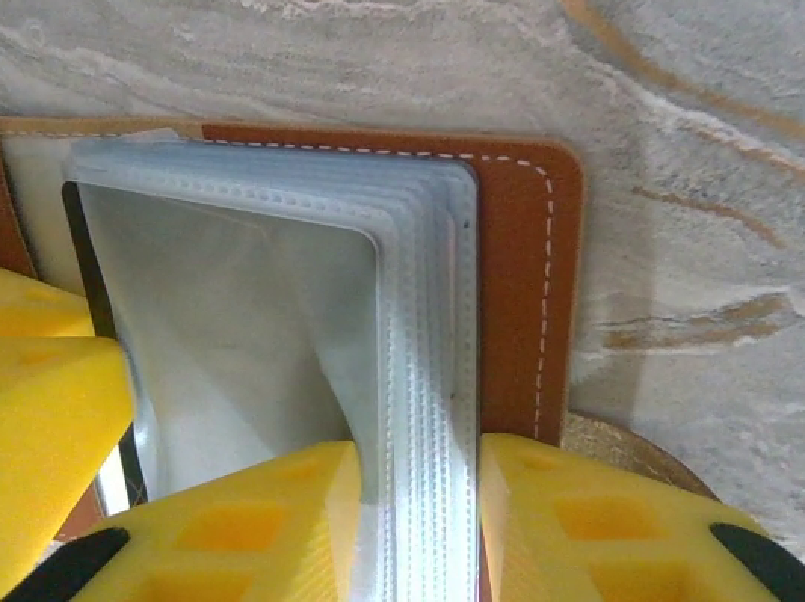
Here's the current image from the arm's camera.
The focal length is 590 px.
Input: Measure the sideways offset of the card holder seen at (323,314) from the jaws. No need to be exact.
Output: Left 13 mm.
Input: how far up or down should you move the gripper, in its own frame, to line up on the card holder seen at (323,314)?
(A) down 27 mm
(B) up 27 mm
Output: B
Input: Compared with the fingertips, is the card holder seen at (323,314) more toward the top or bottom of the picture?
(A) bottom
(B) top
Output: B
